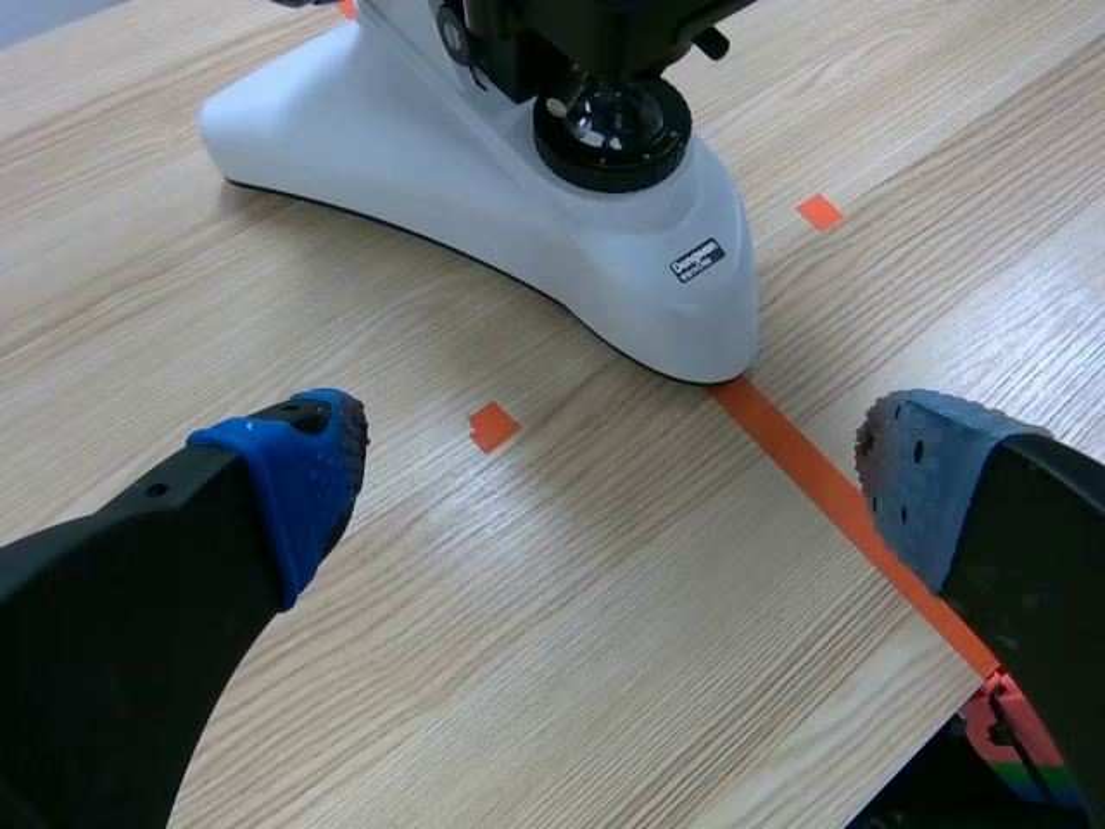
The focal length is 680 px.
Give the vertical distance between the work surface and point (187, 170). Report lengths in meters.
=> ~0.000 metres
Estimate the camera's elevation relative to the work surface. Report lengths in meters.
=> ~0.271 metres
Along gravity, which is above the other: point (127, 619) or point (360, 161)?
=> point (127, 619)
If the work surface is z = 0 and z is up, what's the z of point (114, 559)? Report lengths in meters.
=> ~0.203 metres
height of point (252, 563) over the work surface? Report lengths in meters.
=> ~0.180 metres
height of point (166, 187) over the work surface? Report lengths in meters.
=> ~0.000 metres
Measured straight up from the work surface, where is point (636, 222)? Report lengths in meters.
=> ~0.064 metres
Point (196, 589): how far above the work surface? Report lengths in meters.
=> ~0.190 metres
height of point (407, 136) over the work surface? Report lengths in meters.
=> ~0.059 metres
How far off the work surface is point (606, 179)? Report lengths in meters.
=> ~0.078 metres
